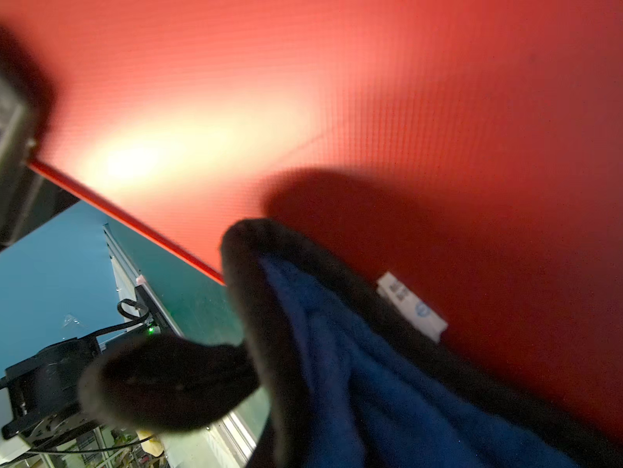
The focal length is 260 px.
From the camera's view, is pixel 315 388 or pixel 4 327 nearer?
pixel 315 388

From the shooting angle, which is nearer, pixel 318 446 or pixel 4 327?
pixel 318 446

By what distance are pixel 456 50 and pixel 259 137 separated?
4.1 cm

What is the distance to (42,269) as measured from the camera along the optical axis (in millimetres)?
505

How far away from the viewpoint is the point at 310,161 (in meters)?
0.065

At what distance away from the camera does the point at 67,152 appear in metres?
0.067

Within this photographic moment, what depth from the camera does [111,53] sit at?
5.4cm

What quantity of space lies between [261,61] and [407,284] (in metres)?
0.068

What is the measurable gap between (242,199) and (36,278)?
672 millimetres

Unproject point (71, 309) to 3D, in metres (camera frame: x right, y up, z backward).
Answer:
(-0.520, -0.151, -0.568)

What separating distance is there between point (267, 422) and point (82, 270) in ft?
2.231

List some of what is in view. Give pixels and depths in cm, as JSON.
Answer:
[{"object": "cloth", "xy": [337, 365], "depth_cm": 7.1}]

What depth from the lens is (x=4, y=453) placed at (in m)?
0.252

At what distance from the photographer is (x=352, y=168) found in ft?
0.208

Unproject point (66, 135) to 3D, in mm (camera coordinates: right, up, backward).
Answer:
(-62, 23, -64)

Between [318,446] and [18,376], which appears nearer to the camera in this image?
[318,446]

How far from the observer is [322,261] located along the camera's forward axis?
0.081 meters

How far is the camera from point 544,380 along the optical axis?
0.078 meters
